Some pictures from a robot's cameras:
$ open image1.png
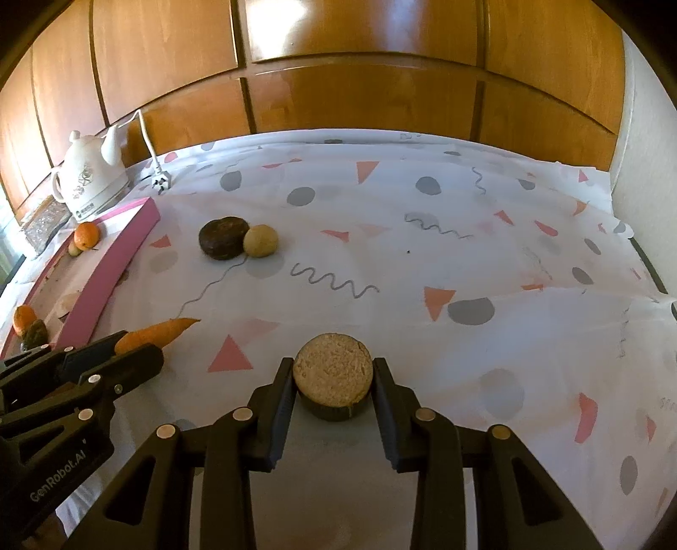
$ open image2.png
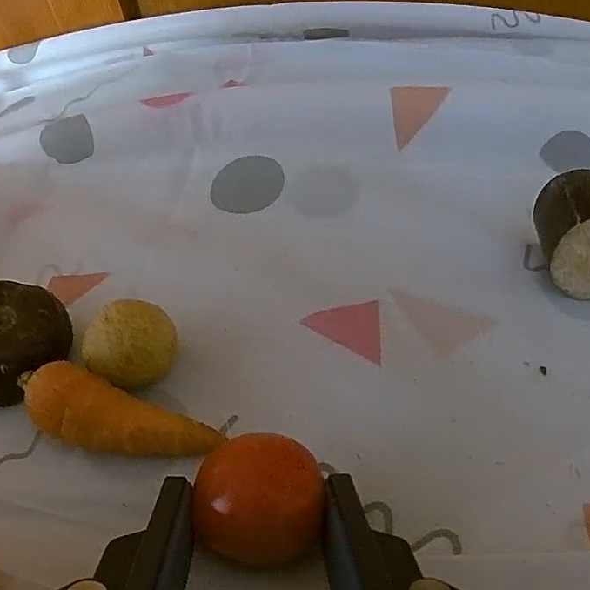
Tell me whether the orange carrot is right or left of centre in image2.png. left
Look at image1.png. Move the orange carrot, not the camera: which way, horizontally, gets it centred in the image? right
